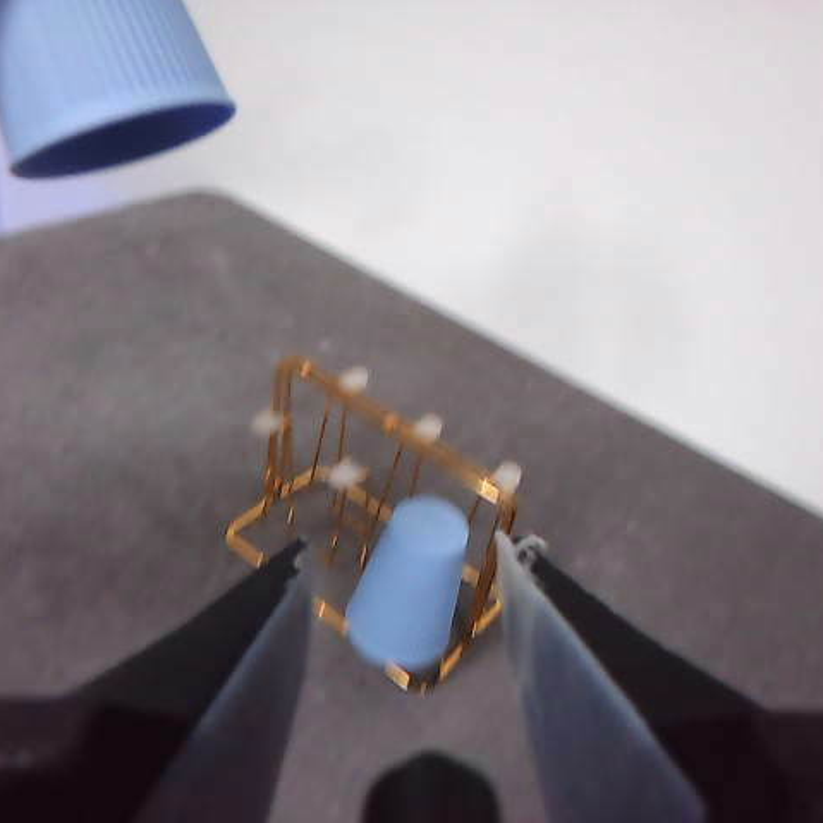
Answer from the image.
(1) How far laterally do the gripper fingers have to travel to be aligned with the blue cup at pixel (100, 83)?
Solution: left by 3.9in
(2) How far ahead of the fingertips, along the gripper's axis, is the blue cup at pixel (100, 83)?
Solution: around 5.8in
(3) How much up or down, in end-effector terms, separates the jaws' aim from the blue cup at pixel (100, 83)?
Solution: up by 3.1in
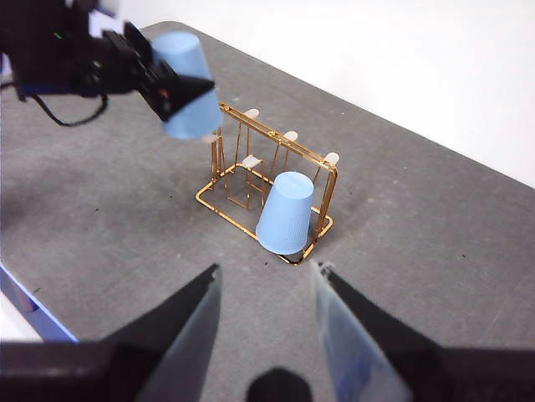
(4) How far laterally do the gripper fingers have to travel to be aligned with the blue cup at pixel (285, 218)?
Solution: right by 0.7in
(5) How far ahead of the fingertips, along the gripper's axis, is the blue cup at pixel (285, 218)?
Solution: around 14.3in
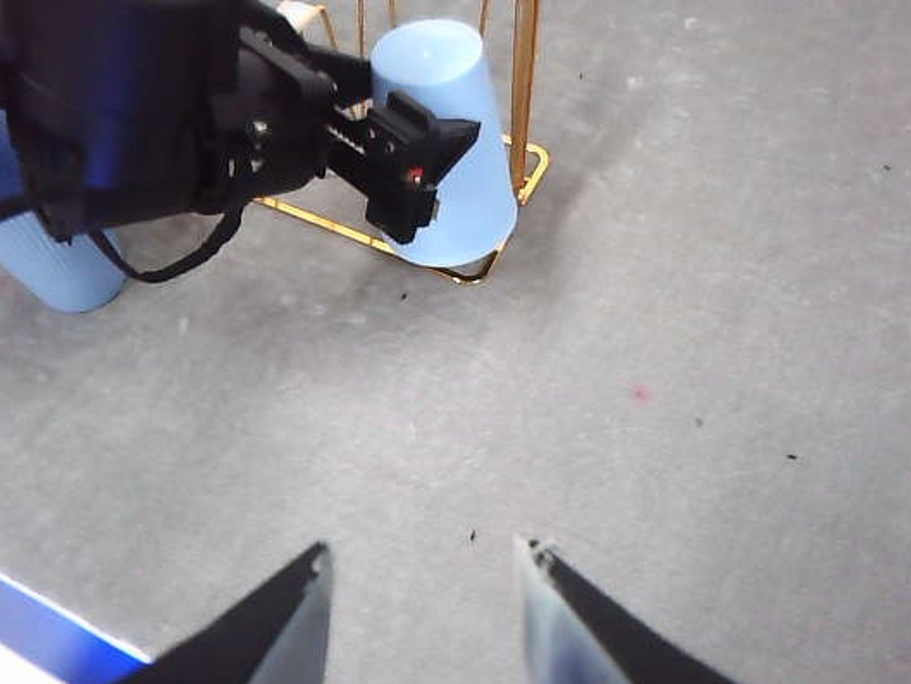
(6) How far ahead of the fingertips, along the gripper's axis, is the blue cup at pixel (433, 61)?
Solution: around 11.9in
